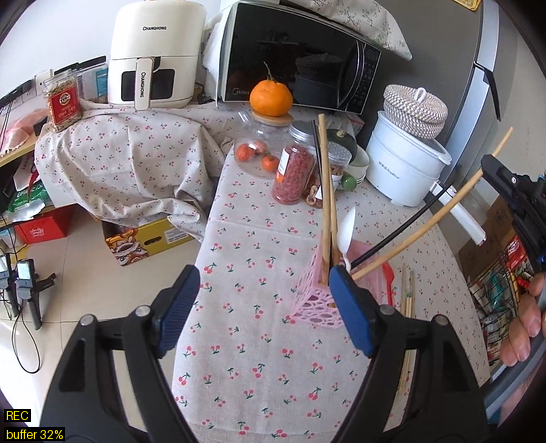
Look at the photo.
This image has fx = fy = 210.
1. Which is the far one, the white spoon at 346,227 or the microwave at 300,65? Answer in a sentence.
It would be the microwave.
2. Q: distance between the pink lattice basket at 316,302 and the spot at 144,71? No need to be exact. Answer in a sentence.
I'd say 476 mm.
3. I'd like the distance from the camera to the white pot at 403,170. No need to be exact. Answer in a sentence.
It's roughly 398 mm from the lens.
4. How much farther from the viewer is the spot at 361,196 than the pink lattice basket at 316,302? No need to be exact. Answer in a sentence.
The spot at 361,196 is 260 mm farther back.
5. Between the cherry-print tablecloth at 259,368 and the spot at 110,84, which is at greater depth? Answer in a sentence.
It's the spot at 110,84.
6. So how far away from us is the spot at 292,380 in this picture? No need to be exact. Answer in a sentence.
Its depth is about 185 mm.
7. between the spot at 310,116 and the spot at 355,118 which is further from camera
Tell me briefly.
The spot at 355,118, by depth.
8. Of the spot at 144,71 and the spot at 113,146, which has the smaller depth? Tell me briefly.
Should be the spot at 144,71.
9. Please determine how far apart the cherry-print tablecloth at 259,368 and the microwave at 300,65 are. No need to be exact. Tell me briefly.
About 585 mm apart.
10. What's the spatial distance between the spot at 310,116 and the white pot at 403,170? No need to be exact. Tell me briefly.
316 mm or so.
